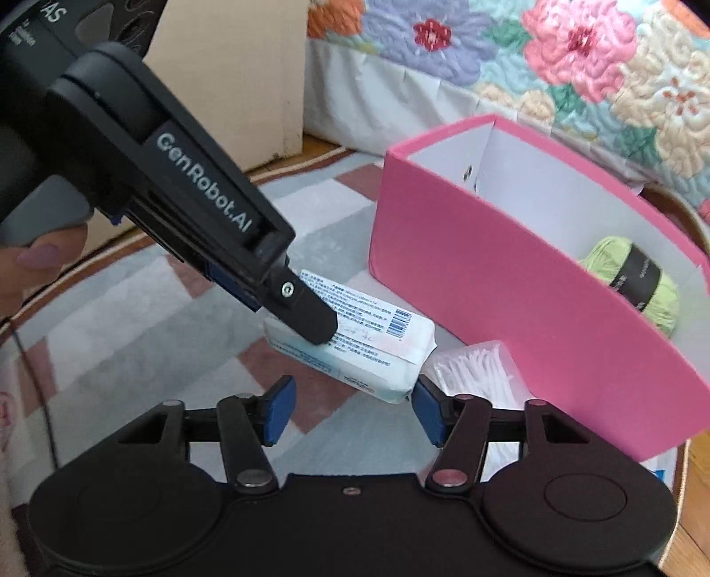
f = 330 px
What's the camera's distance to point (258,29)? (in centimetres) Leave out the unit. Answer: 23.7
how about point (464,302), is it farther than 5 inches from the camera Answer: yes
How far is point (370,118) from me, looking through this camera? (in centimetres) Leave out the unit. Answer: 37.5
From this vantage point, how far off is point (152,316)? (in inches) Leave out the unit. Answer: 8.8
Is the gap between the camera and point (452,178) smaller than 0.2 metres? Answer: no
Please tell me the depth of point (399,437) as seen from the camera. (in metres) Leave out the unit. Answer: 0.191
